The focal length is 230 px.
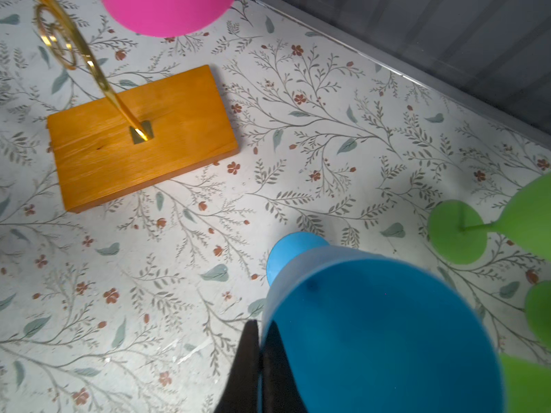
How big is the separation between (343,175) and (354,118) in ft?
0.264

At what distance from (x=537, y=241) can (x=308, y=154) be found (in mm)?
221

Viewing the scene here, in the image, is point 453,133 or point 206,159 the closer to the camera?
point 206,159

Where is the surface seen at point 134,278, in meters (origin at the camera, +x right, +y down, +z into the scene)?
(-0.166, 0.078, 0.264)

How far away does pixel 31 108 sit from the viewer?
11.47 inches

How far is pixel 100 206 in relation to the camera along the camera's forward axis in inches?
10.87

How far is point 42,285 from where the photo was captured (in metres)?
0.254

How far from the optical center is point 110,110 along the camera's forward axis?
280mm

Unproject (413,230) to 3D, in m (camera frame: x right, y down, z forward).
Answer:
(0.173, 0.028, 0.303)

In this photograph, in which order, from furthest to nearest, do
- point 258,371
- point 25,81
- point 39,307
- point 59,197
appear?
point 25,81, point 59,197, point 39,307, point 258,371

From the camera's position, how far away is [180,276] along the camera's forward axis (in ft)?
0.881

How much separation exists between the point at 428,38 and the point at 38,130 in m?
0.546

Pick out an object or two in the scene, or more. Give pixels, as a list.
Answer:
- blue plastic wine glass [383, 332]

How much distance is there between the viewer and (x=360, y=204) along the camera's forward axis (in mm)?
304

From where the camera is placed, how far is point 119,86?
309 mm

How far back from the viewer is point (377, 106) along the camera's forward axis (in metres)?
0.333

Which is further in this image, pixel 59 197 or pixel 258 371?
pixel 59 197

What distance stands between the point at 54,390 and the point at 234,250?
0.231 m
